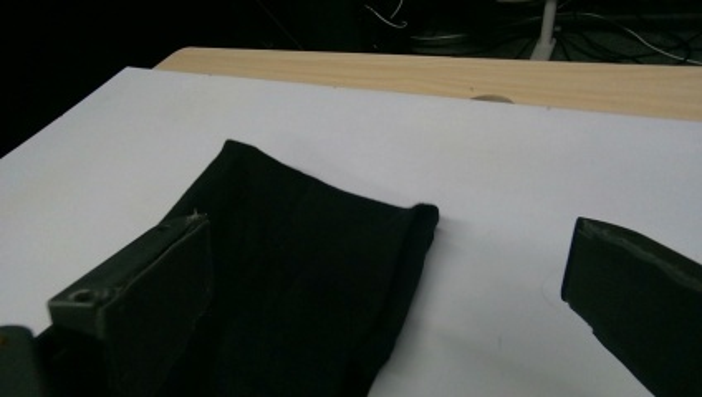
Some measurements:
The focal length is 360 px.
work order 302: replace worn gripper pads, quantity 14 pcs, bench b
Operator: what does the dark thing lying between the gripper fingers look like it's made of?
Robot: it looks like some kind of dark fabric.
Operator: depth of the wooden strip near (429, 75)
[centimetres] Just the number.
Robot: 37.9
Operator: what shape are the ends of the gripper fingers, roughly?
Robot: blocky with flat sides
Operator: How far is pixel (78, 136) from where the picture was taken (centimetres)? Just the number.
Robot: 45.4
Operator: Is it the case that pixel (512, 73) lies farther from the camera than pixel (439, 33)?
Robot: No
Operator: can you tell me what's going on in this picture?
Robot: a robot gripper's two dark fingers are over a table covered with a white sheet, with a dark piece of material lying on it and some cables in the background.
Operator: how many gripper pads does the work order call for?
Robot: 14 pcs
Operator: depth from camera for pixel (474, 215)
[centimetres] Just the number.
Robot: 22.8
